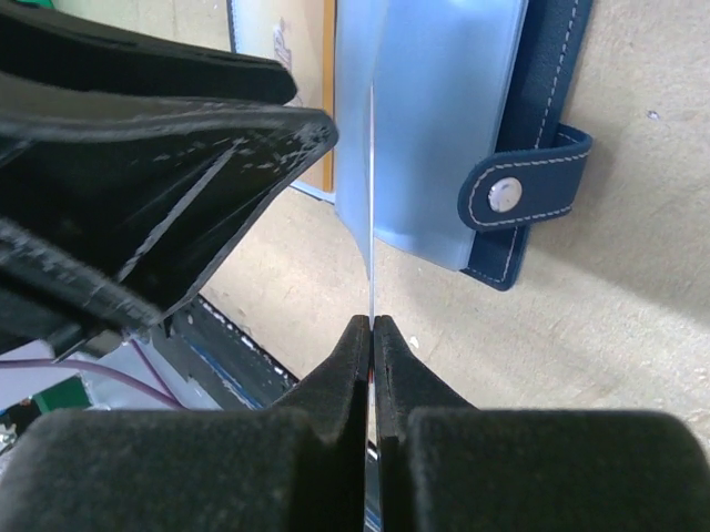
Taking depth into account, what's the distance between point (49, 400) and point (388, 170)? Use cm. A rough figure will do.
Measured in 3D, the distance from point (49, 400) to point (388, 170) is 132 cm.
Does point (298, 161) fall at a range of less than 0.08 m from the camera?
no
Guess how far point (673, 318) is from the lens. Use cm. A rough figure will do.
The camera is separated from point (673, 318) by 14 cm.
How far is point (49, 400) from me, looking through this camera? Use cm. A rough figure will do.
From where the picture was taken, point (49, 400) is about 120 cm away.
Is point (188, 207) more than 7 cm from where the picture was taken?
yes
